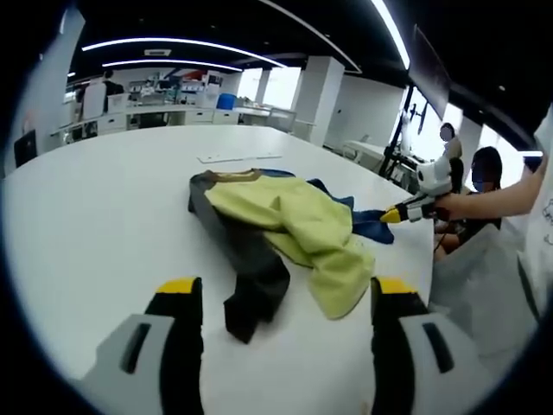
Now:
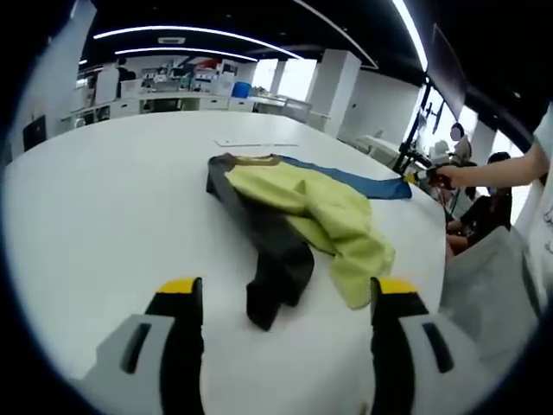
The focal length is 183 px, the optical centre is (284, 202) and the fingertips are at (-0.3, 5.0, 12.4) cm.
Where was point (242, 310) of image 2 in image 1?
[221, 326]
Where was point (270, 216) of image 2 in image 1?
[248, 233]
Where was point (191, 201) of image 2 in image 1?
[173, 219]
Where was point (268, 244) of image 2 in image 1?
[245, 261]
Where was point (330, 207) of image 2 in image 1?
[305, 223]
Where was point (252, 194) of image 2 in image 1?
[230, 213]
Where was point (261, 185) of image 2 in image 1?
[239, 203]
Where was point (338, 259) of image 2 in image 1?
[315, 272]
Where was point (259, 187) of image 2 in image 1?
[237, 205]
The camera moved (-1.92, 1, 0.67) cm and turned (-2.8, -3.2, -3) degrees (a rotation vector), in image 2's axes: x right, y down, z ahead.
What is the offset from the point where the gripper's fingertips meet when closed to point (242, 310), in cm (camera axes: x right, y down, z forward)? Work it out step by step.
In image 1: (221, 326)
Lens distortion: too large to triangulate
Depth ≈ 14.2 cm
Right of the camera ≈ -3.8 cm
Down from the camera ≈ 9.9 cm
Offset = (right, down, depth) - fingertips = (-3.8, 9.9, 14.2) - (-0.3, 5.0, 12.4) = (-3.5, 4.9, 1.8) cm
Between the fingers? no
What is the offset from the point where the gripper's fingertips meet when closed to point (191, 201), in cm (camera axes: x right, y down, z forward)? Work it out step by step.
In image 1: (173, 219)
Lens distortion: too large to triangulate
Depth ≈ 24.6 cm
Right of the camera ≈ -13.8 cm
Down from the camera ≈ -0.2 cm
Offset = (right, down, depth) - fingertips = (-13.8, -0.2, 24.6) - (-0.3, 5.0, 12.4) = (-13.5, -5.2, 12.2) cm
Between the fingers? no
